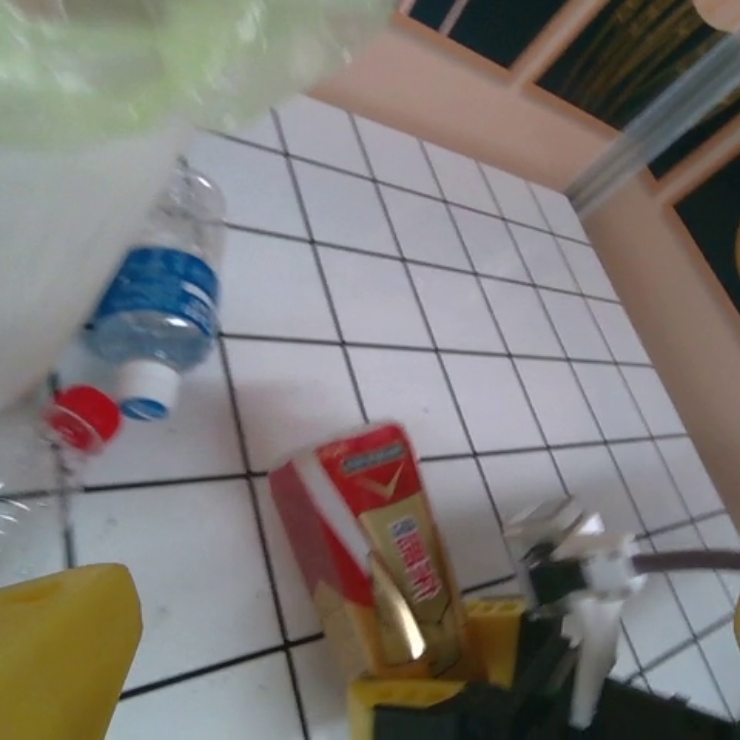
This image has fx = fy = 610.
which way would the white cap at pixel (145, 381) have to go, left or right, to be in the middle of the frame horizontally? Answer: right
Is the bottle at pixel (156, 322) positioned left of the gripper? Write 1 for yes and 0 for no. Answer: 1
